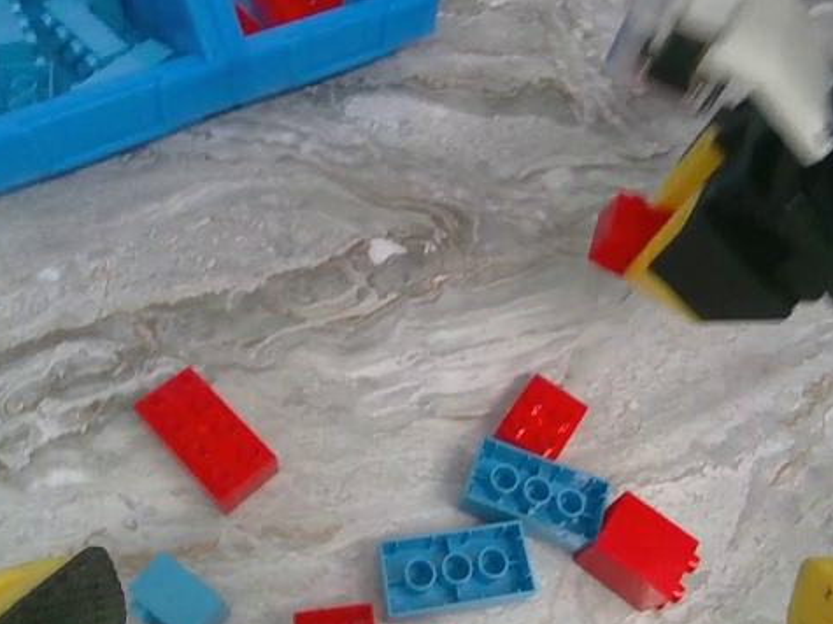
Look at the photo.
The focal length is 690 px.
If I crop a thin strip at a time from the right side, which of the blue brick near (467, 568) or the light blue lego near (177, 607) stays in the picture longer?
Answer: the light blue lego
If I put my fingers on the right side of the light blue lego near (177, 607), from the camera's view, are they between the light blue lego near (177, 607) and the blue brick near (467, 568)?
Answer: yes
